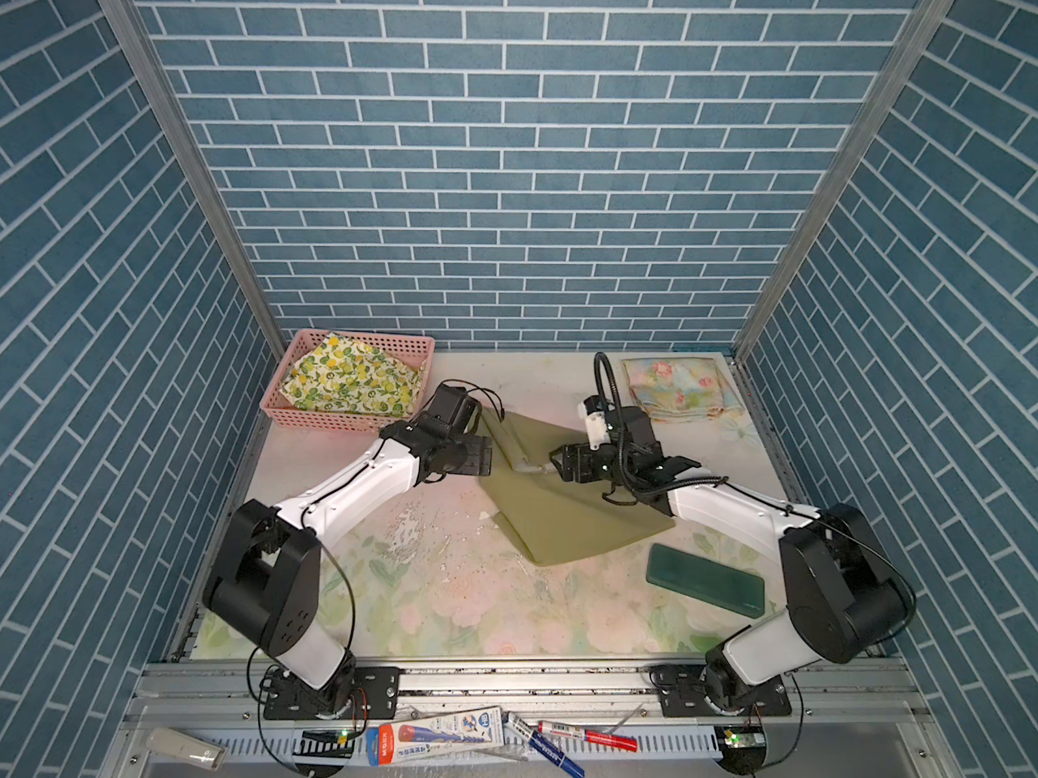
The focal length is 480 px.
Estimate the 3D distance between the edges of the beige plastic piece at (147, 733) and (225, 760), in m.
0.115
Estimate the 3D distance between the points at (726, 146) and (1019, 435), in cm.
62.8
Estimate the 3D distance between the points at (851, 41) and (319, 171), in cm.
92.7
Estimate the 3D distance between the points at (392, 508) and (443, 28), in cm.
83.4
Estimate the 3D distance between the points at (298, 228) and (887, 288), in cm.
110.7
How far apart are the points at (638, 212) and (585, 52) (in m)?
0.319
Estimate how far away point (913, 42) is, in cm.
74.4
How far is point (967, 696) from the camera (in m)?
0.679
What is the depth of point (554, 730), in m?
0.711
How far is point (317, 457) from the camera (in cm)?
104.9
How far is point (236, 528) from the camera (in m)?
0.459
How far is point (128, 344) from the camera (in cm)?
74.1
